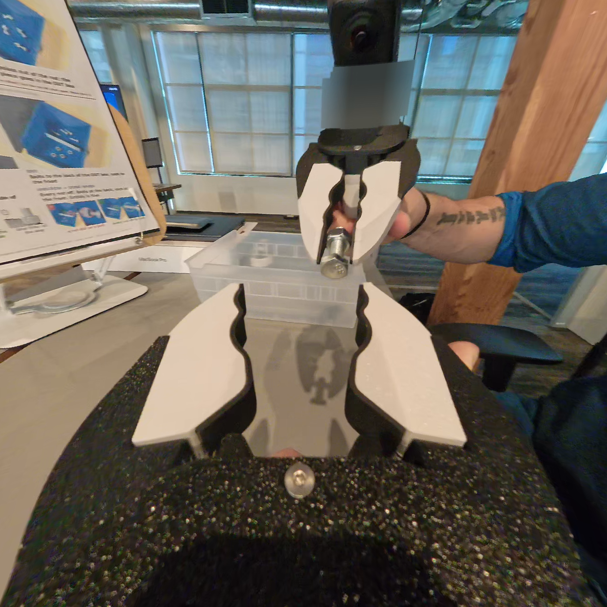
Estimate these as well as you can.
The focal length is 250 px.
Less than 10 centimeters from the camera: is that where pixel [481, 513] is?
yes
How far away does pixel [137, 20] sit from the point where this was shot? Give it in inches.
That's 137.9 inches.
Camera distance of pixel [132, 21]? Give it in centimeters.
Approximately 351.9 centimeters.
